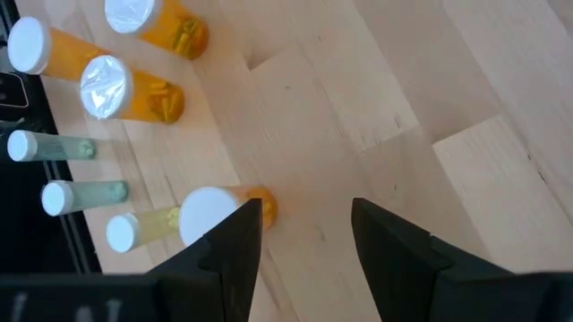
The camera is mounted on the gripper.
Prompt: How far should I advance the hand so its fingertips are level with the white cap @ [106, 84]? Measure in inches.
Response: 4.3 in.

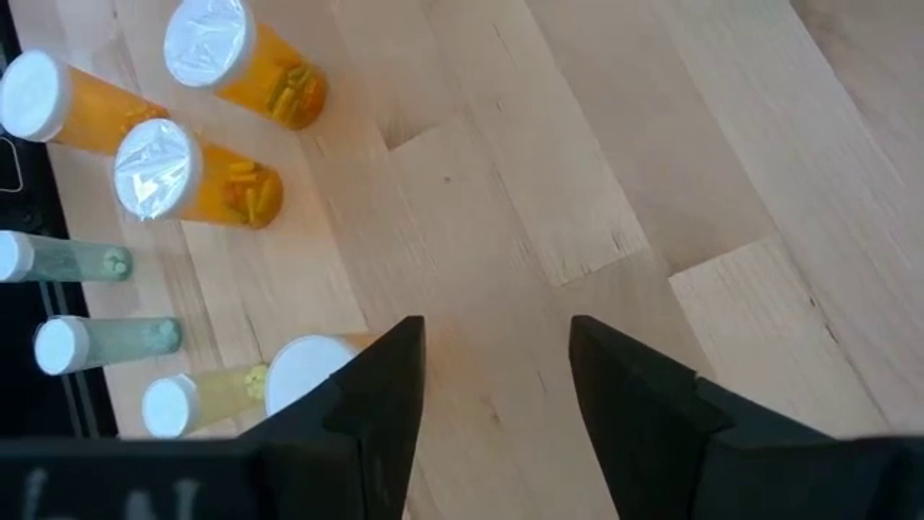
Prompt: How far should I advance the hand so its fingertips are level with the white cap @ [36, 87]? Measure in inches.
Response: 5.9 in.

